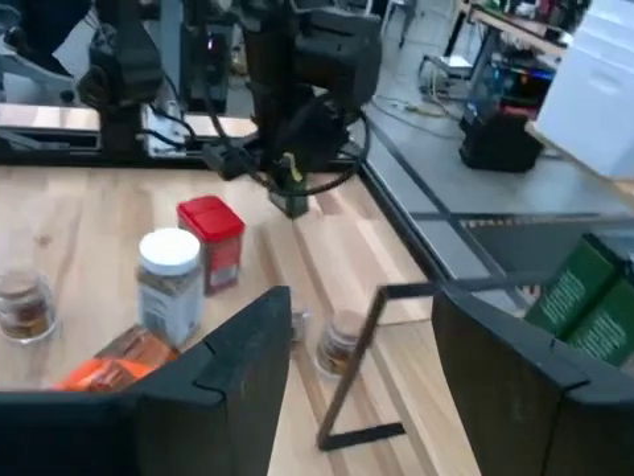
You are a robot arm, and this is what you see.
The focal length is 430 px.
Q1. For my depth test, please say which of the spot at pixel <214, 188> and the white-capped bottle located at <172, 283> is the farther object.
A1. the spot at pixel <214, 188>

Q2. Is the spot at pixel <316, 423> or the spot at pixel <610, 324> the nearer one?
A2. the spot at pixel <610, 324>

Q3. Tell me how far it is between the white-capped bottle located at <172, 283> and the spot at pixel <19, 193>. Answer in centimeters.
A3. 31.3 cm

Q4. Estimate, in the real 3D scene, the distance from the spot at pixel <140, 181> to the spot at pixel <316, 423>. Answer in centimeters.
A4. 40.1 cm

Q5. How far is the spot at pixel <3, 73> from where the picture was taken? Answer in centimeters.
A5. 223.8 cm

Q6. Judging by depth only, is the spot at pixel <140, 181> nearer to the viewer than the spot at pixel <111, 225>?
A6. nope

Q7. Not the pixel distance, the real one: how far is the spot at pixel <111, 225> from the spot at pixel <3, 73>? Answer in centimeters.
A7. 238.3 cm

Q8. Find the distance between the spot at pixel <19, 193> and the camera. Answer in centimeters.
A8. 51.6 cm

